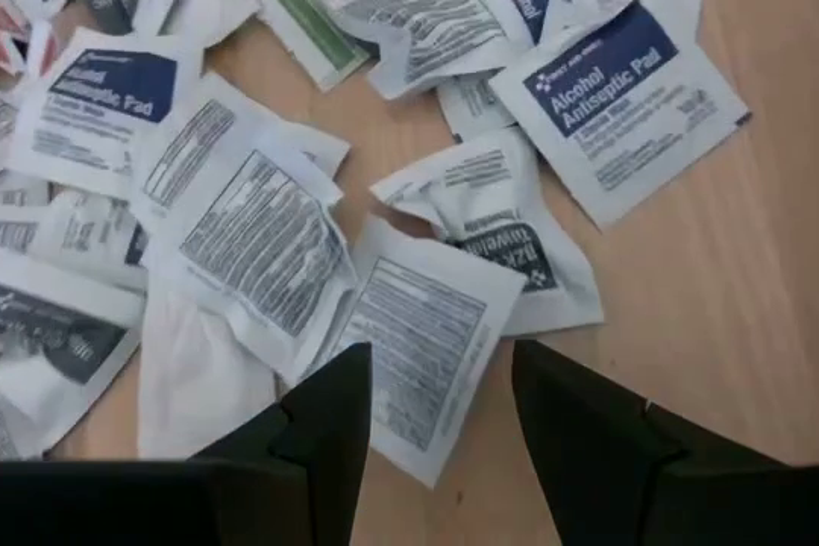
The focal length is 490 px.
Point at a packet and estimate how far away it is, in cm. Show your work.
Pixel: (619, 97)
Endpoints: (544, 157), (696, 46)
Apparent size = sqrt((696 - 544)^2 + (157 - 46)^2) = 188 px
Real size ≈ 4.9 cm
Depth = focal length * real size / apparent size = 490 * 4.9 / 188 = 12.8 cm
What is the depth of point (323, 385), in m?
0.080
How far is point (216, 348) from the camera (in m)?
0.134
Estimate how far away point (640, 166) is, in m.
0.130
